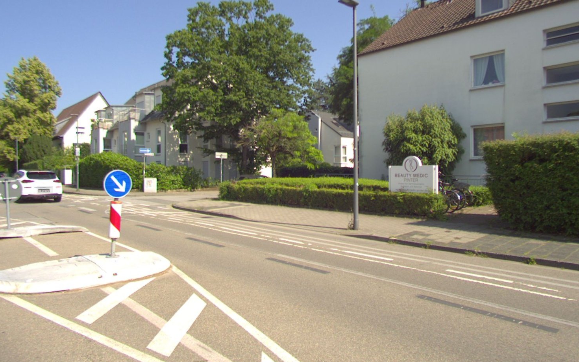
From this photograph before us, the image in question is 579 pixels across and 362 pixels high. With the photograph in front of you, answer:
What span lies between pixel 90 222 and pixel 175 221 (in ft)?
7.20

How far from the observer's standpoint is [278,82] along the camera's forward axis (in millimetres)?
29797

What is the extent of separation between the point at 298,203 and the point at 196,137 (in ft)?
75.6

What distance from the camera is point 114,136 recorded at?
44757mm

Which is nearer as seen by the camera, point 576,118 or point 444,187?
point 444,187

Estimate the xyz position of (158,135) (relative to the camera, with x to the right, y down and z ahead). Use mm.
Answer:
(-12301, -4176, 36594)

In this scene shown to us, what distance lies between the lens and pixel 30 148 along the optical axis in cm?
5825

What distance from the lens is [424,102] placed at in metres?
18.2

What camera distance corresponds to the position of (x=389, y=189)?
12878mm

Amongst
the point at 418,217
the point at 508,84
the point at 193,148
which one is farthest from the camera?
the point at 193,148

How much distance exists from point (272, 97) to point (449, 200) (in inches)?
816

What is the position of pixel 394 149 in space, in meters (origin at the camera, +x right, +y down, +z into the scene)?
(4.53, -1.32, 16.91)

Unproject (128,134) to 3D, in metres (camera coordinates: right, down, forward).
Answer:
(-15.30, -4.30, 37.33)

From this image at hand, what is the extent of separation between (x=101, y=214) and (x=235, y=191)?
728 centimetres

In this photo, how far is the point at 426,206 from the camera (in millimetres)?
12003

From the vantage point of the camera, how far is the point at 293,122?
21280 millimetres

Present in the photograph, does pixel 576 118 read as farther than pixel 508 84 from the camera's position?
No

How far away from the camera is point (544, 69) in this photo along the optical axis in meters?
14.7

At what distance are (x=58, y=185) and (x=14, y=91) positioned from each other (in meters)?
56.2

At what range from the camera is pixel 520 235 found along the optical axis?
8489mm

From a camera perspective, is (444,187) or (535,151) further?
(444,187)

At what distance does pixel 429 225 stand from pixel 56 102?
6941cm

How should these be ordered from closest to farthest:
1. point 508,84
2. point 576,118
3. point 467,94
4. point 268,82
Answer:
point 576,118
point 508,84
point 467,94
point 268,82
